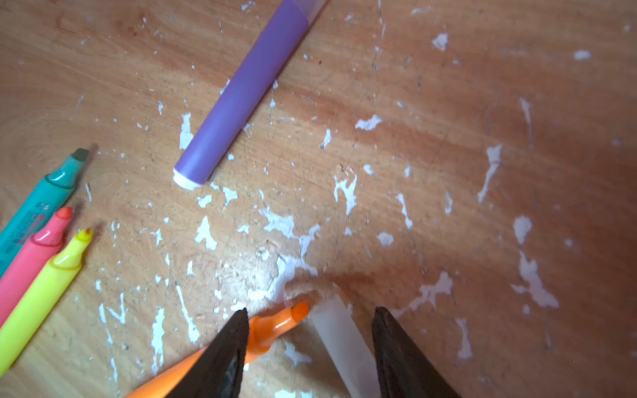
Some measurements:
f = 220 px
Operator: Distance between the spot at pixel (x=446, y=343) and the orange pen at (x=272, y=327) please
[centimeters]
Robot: Roughly 7.3 centimeters
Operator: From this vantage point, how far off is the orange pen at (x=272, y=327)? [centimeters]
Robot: Roughly 9.8 centimeters
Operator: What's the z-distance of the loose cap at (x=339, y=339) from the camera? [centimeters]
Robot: Roughly 10.1 centimeters
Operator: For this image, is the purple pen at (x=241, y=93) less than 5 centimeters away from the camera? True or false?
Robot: False
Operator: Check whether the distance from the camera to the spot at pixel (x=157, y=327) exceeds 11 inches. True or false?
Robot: False
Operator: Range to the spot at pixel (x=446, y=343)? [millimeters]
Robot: Roughly 91 millimeters
